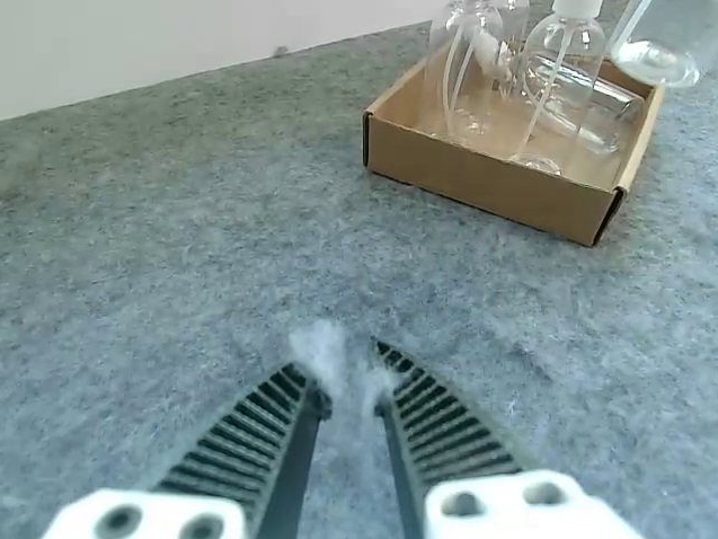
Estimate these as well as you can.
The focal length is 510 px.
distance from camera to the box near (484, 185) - 29 cm
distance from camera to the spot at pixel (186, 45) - 41 cm
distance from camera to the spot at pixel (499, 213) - 29 cm
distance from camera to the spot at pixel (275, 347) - 24 cm
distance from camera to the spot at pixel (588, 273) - 27 cm
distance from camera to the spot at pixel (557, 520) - 7 cm
